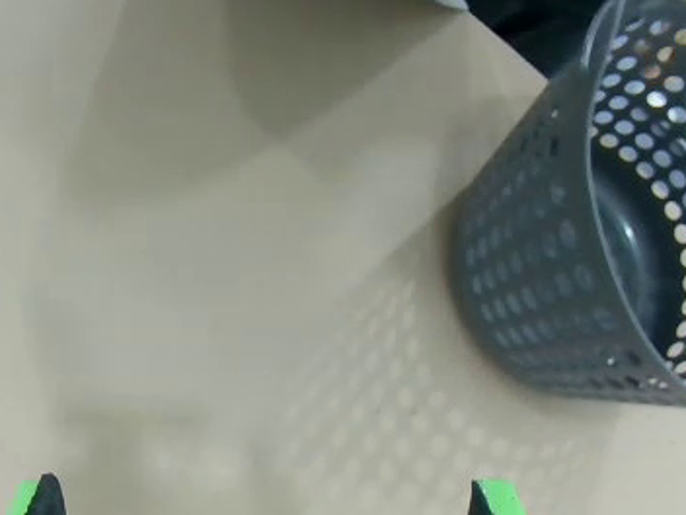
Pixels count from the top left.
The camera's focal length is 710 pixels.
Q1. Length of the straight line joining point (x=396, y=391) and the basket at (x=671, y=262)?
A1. roughly 24.8 cm

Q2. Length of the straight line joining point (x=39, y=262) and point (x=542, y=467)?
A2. roughly 37.9 cm

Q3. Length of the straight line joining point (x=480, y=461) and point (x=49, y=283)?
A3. roughly 31.6 cm

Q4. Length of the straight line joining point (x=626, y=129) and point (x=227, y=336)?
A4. roughly 32.2 cm

